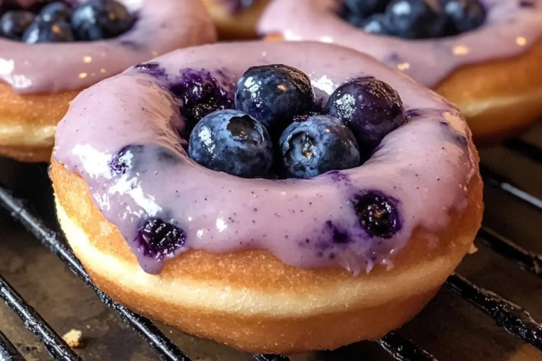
The distance from the camera to the donut located at (x=258, y=214) is 7 inches.
The distance from the camera to the purple glaze located at (x=265, y=201) is 7 inches.
The distance from the camera to the spot at (x=413, y=157) is 8 inches.
The distance from the camera to the spot at (x=108, y=61) is 10 inches.
The distance from the camera to the blueberry cluster located at (x=292, y=126) is 8 inches.
The distance from the camera to the blueberry located at (x=232, y=144) is 7 inches.
Of the spot at (x=133, y=175) and the spot at (x=65, y=73), the camera is farther from the spot at (x=65, y=73).
The purple glaze located at (x=265, y=201) and the blueberry cluster located at (x=292, y=126) sit about 1 inch from each other.
